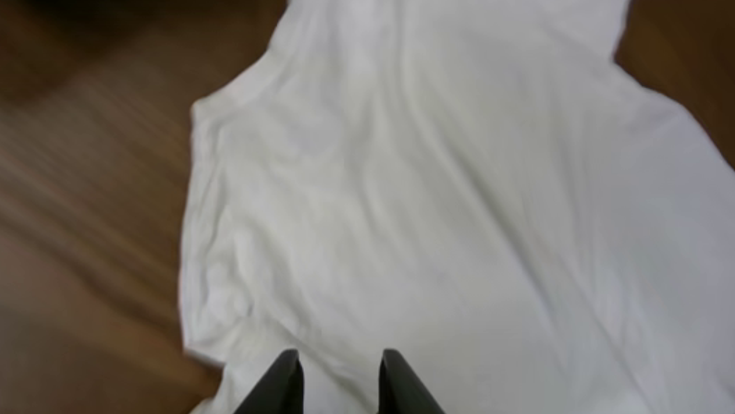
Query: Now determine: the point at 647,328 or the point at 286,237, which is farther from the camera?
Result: The point at 647,328
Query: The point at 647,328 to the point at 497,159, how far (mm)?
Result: 265 mm
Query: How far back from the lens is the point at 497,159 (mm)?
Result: 405 mm
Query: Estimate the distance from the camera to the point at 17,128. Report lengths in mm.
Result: 263 mm
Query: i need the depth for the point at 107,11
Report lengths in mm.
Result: 281 mm
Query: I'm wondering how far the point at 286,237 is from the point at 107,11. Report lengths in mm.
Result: 189 mm
